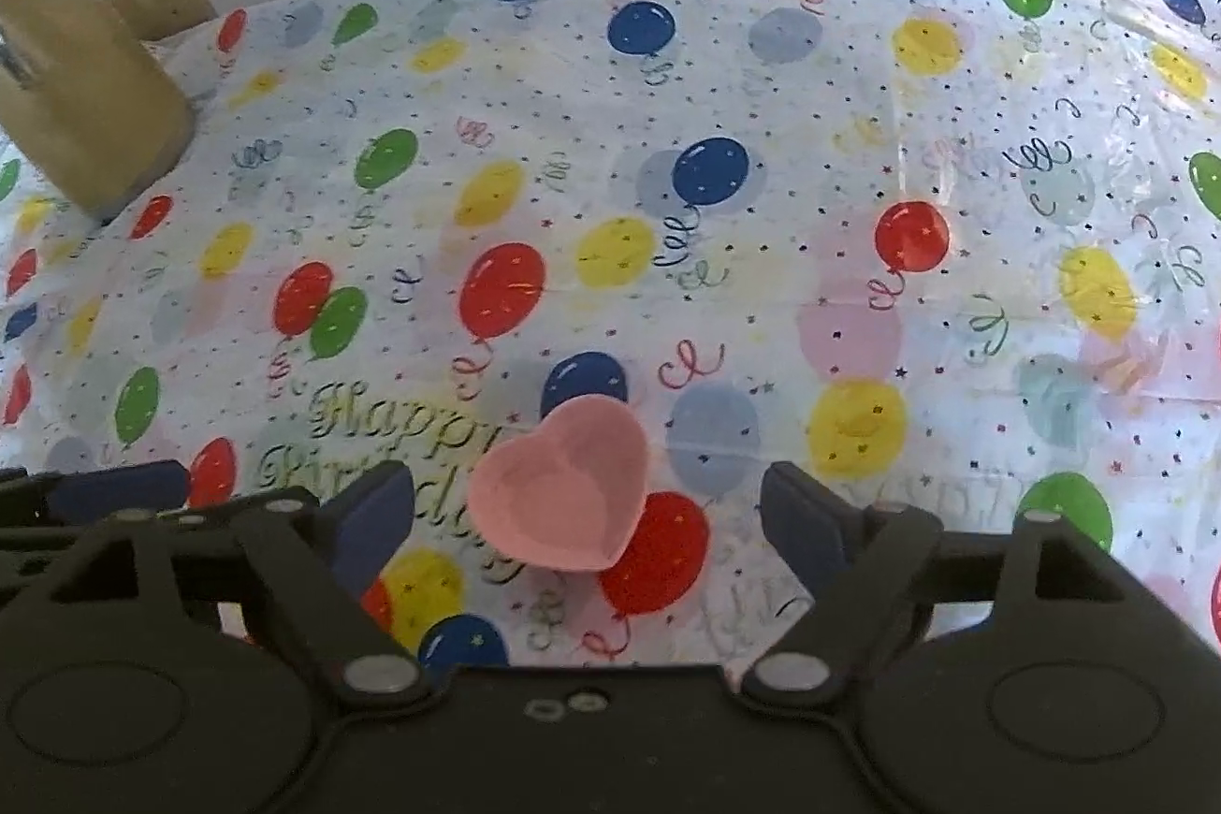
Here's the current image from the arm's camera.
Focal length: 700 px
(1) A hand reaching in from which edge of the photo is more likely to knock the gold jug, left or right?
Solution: Left.
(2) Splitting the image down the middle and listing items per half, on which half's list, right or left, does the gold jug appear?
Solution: Left.
